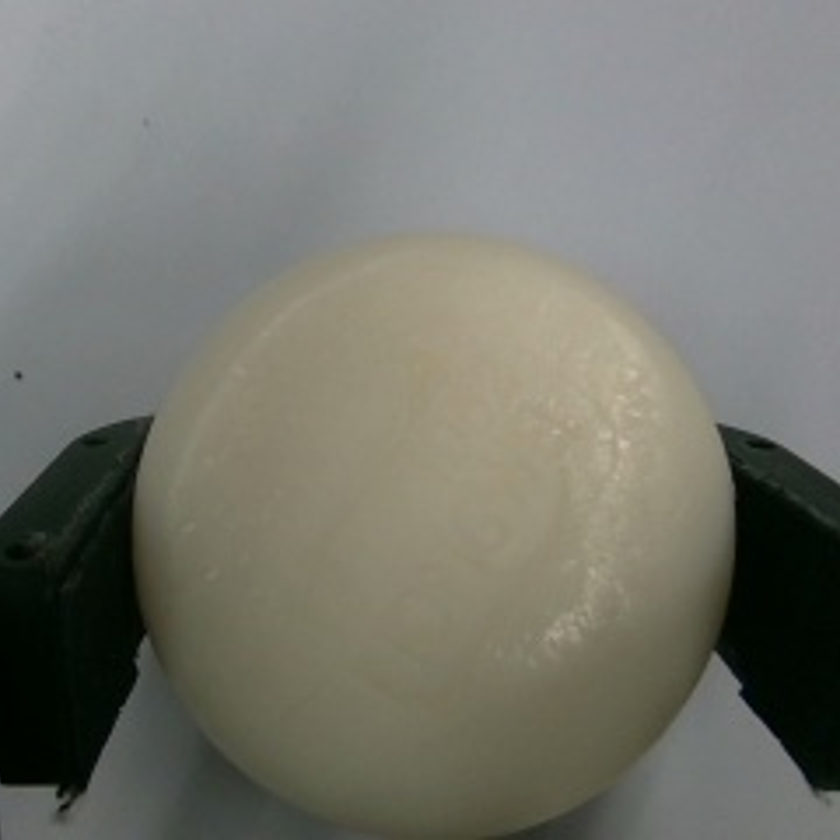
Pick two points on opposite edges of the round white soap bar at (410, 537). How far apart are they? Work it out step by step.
Physical size: about 6.1 cm
Endpoints: (134, 537), (729, 537)
Size in pixels = 729 - 134 = 595 px
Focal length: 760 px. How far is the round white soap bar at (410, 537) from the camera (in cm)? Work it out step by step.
Distance = focal length * physical size / size in pixels = 760 * 6.1 / 595 = 7.8 cm
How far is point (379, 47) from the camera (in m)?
0.131
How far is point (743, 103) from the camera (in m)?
0.128
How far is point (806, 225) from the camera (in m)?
0.124
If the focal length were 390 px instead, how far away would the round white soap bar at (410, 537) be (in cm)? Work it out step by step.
Distance = focal length * physical size / size in pixels = 390 * 6.1 / 595 = 4.0 cm
